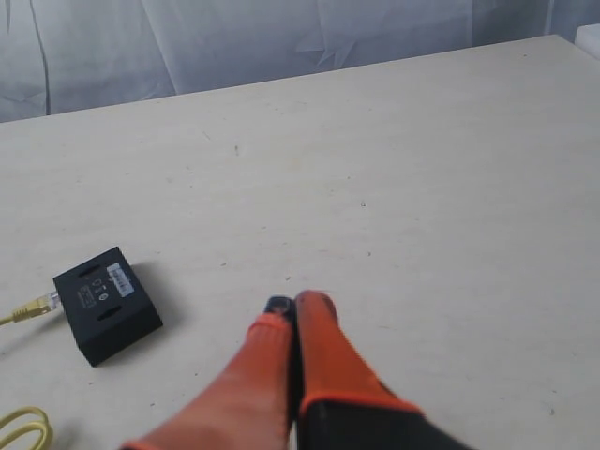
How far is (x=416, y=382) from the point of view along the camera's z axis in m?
0.272

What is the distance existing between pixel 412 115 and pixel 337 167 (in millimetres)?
122

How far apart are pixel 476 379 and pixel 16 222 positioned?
441mm

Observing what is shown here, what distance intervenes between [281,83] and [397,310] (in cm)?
41.5

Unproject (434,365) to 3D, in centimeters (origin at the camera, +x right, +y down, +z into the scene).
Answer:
(8.1, 9.6, 27.8)

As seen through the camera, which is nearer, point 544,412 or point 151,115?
point 544,412

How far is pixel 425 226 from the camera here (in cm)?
37.2

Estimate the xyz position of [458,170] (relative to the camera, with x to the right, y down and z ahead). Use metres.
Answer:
(0.147, -0.032, 0.424)

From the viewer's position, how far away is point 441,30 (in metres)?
0.678

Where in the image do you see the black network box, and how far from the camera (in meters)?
(106,304), 0.321 meters

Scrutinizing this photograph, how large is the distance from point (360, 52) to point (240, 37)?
0.589 ft

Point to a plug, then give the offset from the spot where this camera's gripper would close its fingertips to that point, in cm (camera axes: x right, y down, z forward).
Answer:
(37, 306), offset (-19.2, 4.3, 22.4)

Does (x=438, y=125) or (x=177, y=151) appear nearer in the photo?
(x=438, y=125)

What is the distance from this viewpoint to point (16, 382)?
1.011ft

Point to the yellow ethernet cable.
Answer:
[23,427]

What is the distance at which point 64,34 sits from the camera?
0.679 m

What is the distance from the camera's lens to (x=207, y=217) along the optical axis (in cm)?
42.3

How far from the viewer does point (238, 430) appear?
62mm

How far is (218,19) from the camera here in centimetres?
66.6

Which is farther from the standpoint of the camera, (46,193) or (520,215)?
(46,193)
